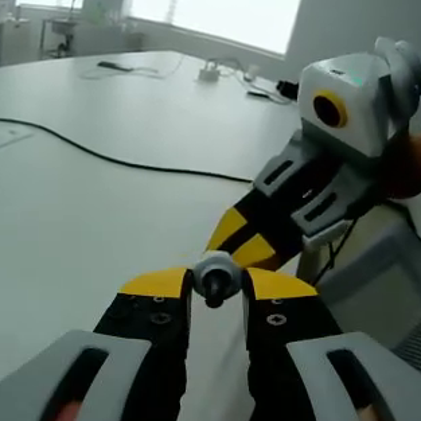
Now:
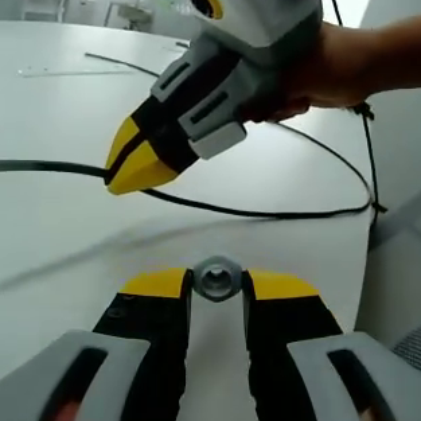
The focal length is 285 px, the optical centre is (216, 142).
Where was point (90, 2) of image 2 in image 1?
[24, 23]
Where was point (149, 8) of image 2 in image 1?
[83, 19]
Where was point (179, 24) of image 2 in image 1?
[105, 37]
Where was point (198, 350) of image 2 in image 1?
out of view
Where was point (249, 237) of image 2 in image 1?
hidden
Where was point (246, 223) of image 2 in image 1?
hidden
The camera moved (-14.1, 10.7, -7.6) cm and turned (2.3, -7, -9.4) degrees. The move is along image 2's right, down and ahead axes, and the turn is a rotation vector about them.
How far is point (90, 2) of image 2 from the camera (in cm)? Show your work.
In image 1: (24, 23)
Lens distortion: too large to triangulate
Depth by eye ≈ 307.9 cm
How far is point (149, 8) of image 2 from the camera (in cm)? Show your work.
In image 1: (83, 19)
Lens distortion: too large to triangulate
Depth by eye ≈ 324.5 cm
